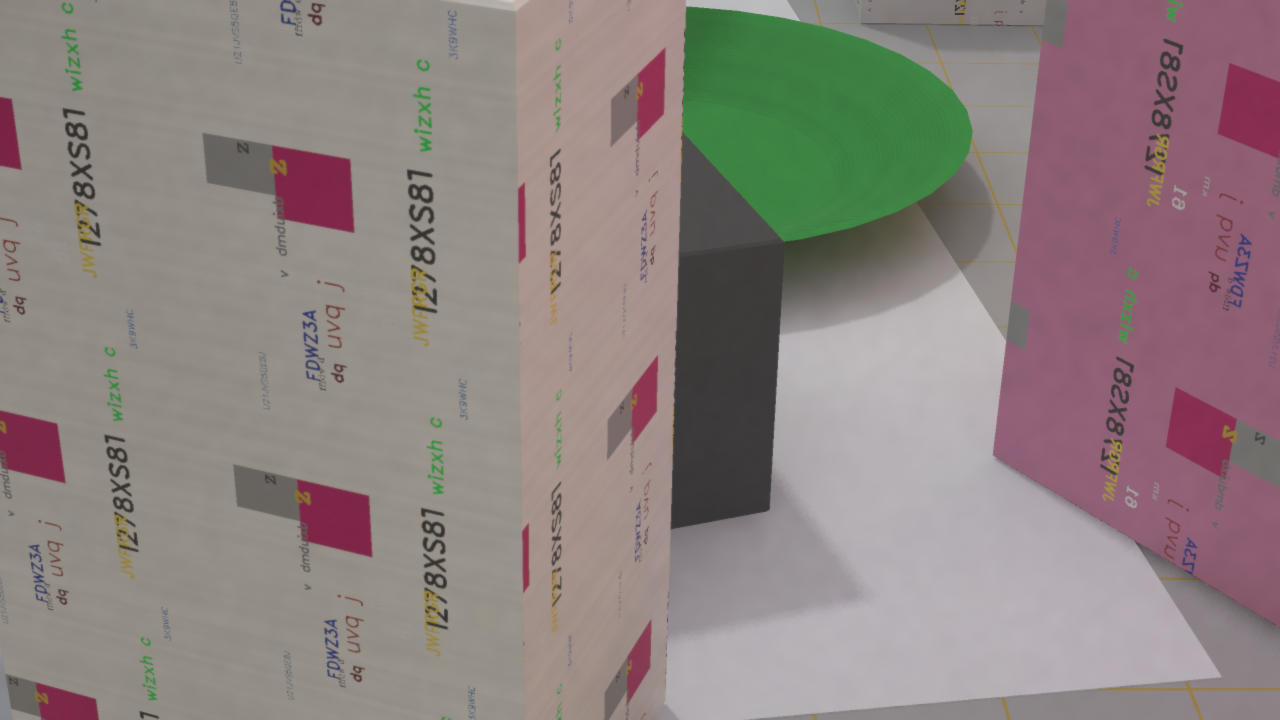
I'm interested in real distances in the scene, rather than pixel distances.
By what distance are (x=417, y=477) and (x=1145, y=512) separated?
193 millimetres

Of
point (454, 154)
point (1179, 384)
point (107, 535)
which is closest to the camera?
point (454, 154)

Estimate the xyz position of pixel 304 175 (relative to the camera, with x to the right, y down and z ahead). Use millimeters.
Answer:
(-46, -25, 284)

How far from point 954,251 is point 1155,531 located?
145 millimetres

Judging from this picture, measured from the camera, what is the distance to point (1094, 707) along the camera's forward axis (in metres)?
0.39

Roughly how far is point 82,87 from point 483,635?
9.8cm

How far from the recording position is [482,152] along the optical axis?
0.893ft

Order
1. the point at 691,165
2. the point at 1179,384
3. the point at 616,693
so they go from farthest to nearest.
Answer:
1. the point at 691,165
2. the point at 1179,384
3. the point at 616,693

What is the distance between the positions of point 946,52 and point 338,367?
0.43 metres

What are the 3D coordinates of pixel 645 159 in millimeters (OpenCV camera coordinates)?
(1, -31, 320)

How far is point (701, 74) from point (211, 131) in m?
0.37

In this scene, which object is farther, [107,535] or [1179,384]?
[1179,384]

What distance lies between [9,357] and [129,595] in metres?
0.04

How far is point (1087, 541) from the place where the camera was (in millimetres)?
442

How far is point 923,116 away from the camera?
1.969 feet

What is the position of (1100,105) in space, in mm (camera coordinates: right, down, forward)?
(92, -51, 413)

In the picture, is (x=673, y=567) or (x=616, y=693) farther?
(x=673, y=567)

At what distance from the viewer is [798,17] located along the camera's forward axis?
28.34 inches

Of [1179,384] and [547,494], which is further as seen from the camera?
[1179,384]

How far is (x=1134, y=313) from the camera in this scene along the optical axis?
1.385 feet

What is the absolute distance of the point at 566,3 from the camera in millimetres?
277

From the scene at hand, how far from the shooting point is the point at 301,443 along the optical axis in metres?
0.31

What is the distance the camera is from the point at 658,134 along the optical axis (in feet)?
1.06
